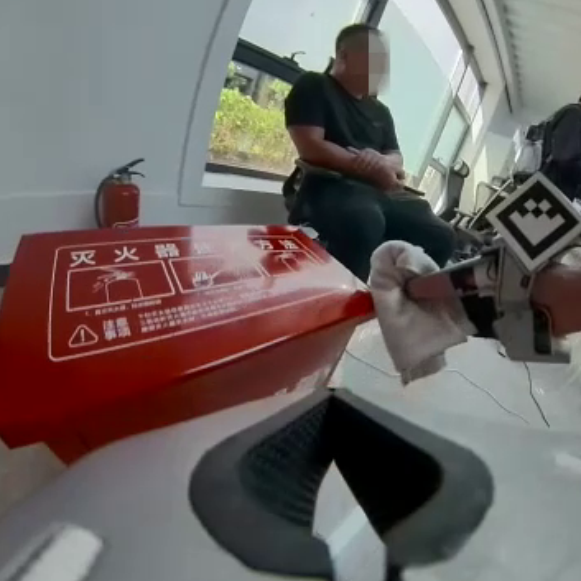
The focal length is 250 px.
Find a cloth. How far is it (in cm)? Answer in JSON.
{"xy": [412, 318], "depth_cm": 28.2}
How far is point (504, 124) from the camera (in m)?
3.42
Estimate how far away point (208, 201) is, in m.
1.05
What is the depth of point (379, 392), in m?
0.83
